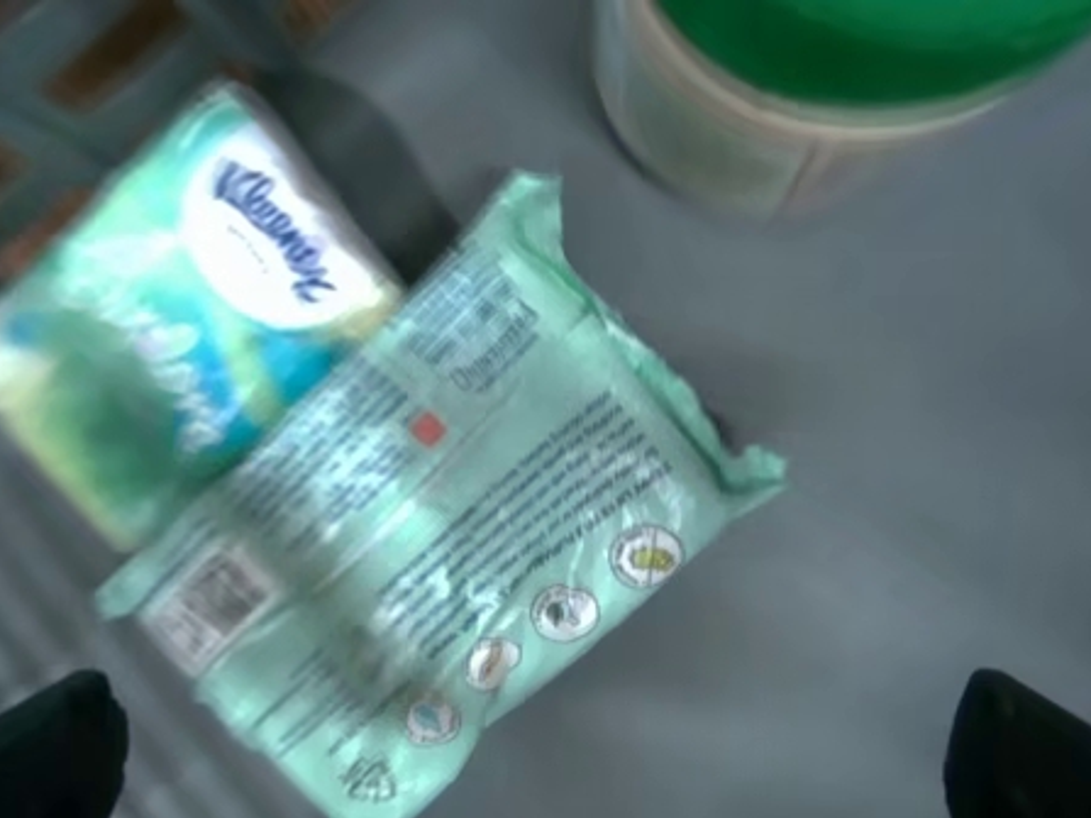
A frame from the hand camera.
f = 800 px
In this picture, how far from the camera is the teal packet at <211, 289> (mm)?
143
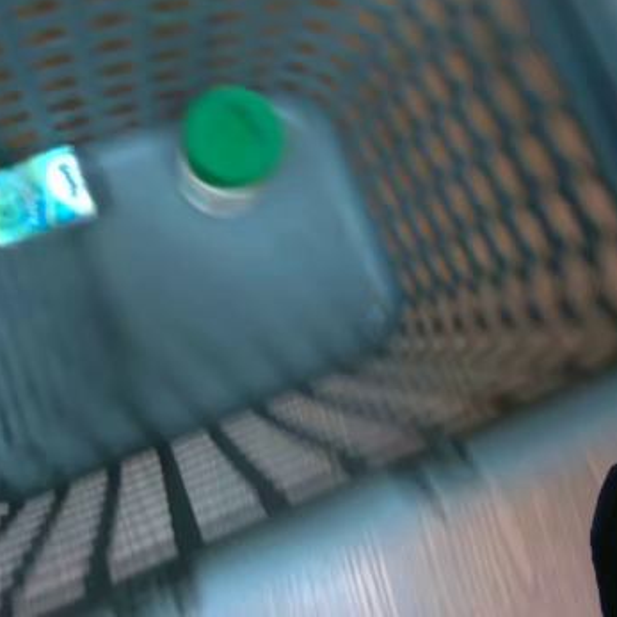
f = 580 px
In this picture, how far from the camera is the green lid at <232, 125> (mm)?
381
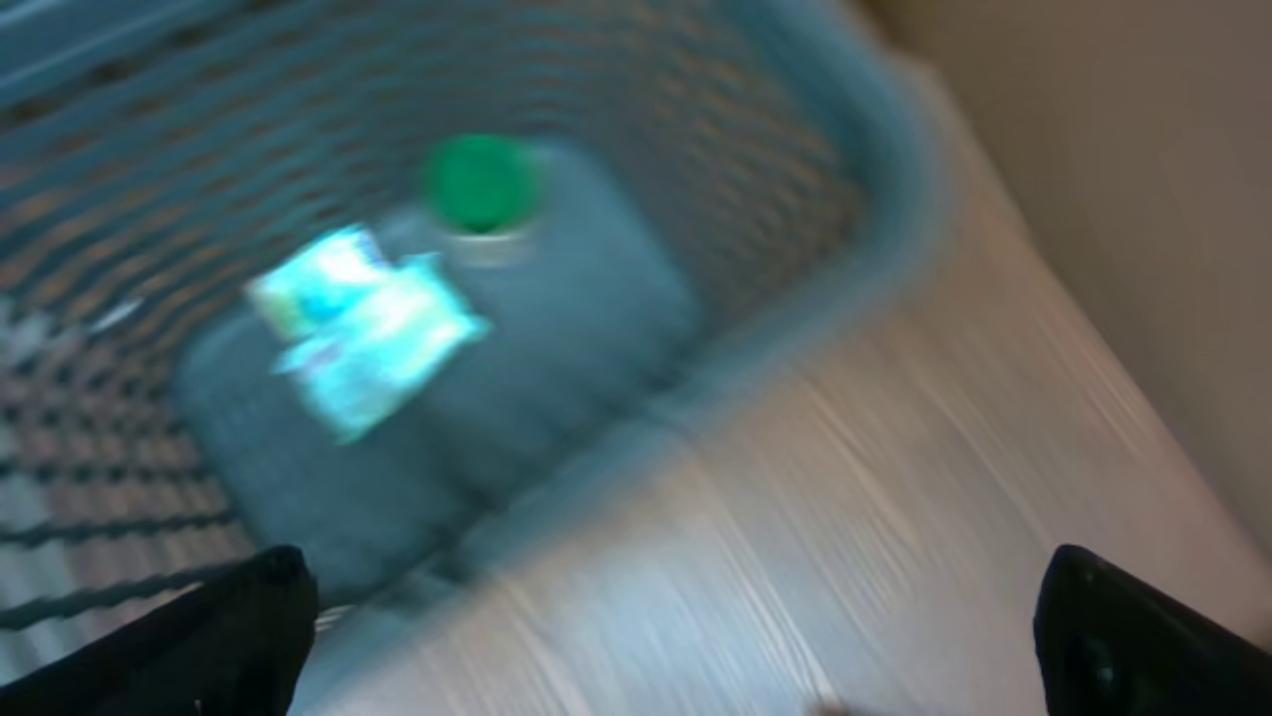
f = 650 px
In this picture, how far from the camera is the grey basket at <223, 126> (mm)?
343
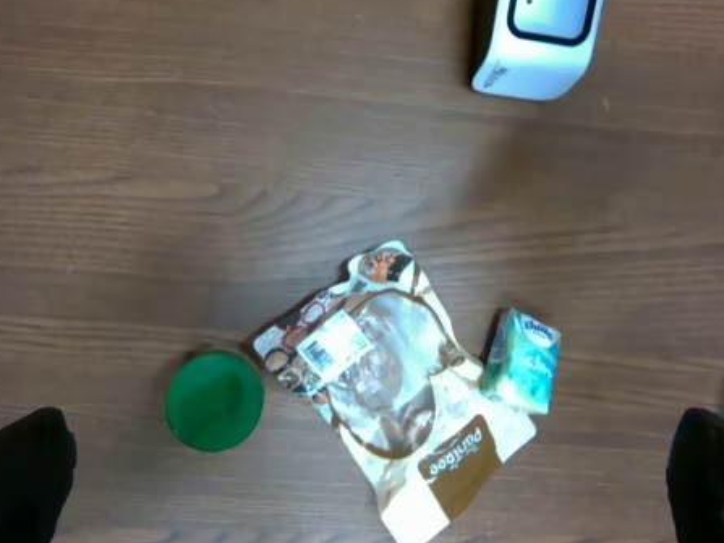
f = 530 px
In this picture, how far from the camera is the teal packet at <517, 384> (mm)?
423
